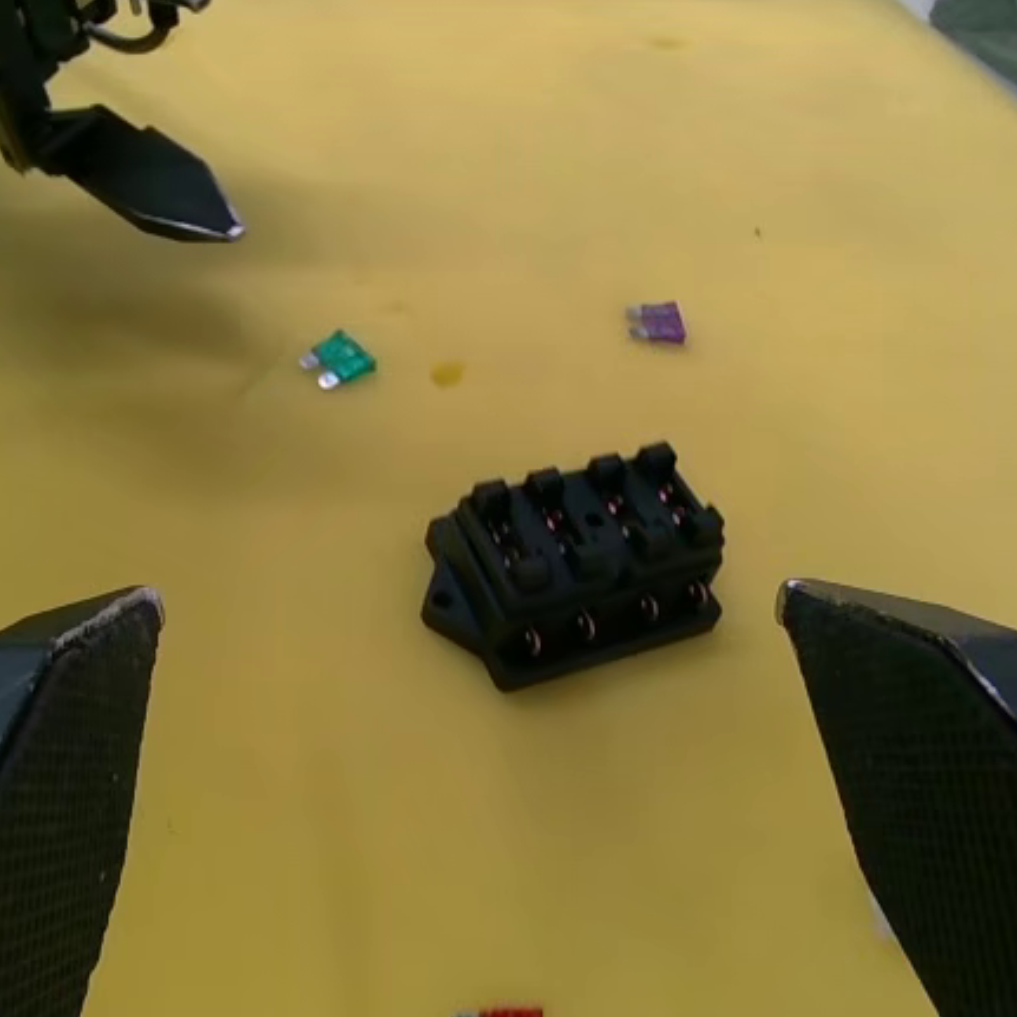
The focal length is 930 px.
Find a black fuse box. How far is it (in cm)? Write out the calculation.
Position in the image: (572, 569)
Endpoints: (423, 609), (721, 518)
Span in the image = √((721 - 423)² + (609 - 518)²) = 312 px
Actual span ≈ 7.5 cm
Distance from the camera = focal length · actual span / span in the image = 930 · 7.5 / 312 = 22.4 cm
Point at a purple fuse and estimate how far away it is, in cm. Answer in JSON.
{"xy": [657, 322], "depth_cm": 30.8}
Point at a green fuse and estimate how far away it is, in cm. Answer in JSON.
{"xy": [340, 357], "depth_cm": 28.7}
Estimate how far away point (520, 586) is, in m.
0.212
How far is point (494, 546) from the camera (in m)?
0.221
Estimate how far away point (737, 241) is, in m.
0.342
